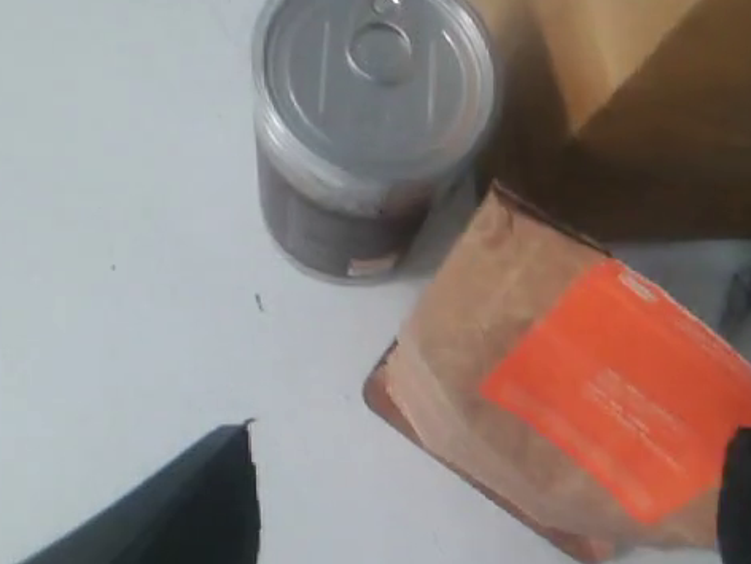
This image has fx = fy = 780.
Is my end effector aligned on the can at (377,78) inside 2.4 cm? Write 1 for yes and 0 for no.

0

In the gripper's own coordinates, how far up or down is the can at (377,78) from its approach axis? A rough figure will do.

4 cm up.

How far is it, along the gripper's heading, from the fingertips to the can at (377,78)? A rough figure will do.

14 cm.

